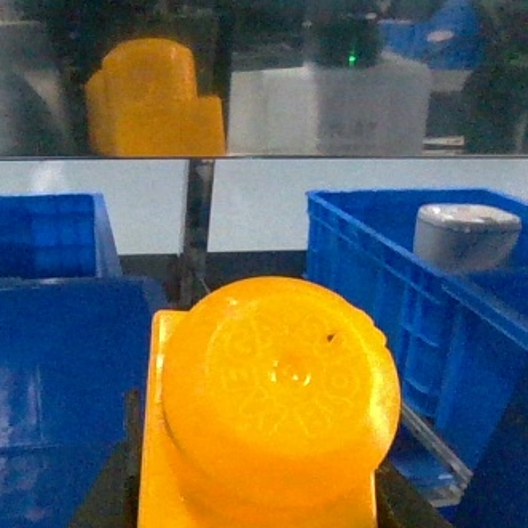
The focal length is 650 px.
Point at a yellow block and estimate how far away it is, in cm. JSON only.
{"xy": [273, 405], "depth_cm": 6.9}
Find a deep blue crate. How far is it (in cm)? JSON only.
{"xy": [15, 236], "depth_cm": 97.4}
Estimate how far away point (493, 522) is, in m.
0.254
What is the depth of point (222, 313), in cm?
7.5
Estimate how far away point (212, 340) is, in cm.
7.3
